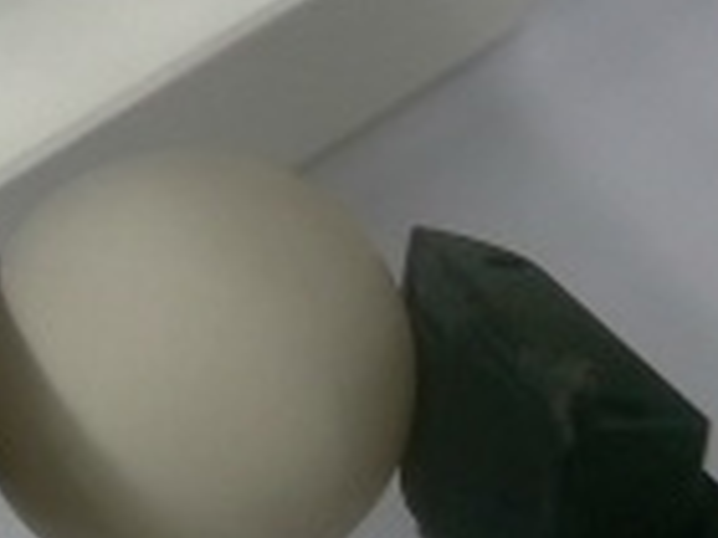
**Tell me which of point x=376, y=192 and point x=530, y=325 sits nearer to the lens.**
point x=530, y=325

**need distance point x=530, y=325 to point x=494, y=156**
20.8 cm

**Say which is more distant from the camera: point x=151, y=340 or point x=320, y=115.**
point x=320, y=115

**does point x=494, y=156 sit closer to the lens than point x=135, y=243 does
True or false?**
false

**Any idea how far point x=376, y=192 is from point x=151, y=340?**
20.2 cm

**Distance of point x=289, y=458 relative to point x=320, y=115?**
17.0 cm

